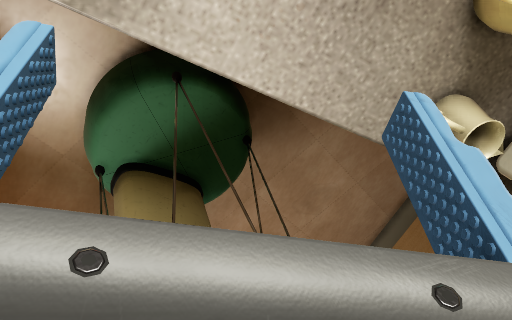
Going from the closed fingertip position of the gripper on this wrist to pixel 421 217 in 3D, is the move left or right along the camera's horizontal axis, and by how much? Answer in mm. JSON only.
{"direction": "right", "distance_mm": 55}

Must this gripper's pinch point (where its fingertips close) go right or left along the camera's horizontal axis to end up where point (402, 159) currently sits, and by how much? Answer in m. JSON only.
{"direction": "right", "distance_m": 0.054}

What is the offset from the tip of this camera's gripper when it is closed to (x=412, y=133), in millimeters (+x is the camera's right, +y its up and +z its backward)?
(56, -16, 7)

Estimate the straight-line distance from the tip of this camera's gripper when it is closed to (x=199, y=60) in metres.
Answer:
0.408

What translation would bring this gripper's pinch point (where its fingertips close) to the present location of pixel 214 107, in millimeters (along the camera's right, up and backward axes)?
(-117, 133, -1223)

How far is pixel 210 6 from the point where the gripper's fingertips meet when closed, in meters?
0.394

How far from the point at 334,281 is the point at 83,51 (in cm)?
147.3

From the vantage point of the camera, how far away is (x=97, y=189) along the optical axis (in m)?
1.664

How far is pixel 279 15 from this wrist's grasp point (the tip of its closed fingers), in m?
0.419

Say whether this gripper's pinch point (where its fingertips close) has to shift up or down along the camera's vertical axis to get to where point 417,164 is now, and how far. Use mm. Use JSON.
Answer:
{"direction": "down", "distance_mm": 25}

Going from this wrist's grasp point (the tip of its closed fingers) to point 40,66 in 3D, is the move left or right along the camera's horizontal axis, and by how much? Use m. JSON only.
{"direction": "left", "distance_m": 0.052}

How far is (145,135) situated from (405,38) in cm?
92.0

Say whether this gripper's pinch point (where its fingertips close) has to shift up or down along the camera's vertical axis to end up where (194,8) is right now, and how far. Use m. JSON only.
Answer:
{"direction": "up", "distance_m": 0.144}

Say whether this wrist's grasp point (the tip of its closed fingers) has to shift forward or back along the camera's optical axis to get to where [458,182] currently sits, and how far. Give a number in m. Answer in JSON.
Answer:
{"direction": "back", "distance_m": 0.033}

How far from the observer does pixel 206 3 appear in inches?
20.10

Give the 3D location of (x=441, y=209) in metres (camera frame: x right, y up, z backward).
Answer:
(0.049, -0.013, -0.123)

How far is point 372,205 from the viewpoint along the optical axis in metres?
2.116

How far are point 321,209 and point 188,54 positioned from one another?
1.583 meters

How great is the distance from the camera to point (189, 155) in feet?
4.715

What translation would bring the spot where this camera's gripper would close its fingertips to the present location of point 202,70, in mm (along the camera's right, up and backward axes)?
(-152, 242, -1217)
